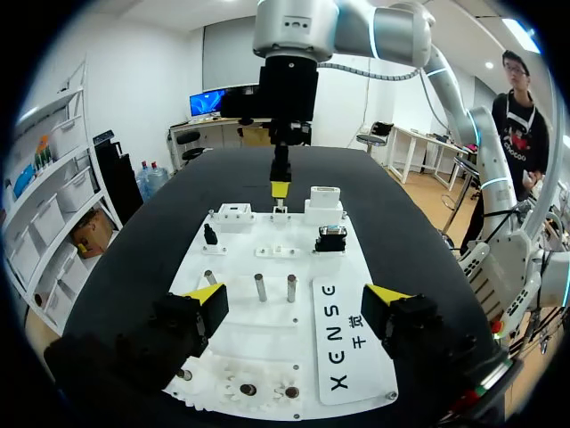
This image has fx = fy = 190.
nearer to lens (the point at <263, 267> / the point at <197, 210>) ... The point at <263, 267>
closer to viewer the point at <233, 362> vs the point at <364, 127> ... The point at <233, 362>
direct distance the point at <211, 112>–the point at <233, 362> ... 11 feet
closer to camera (the point at <152, 166> vs the point at <211, 112>) ... The point at <152, 166>
the point at <169, 140> depth from viewpoint ... 7 feet
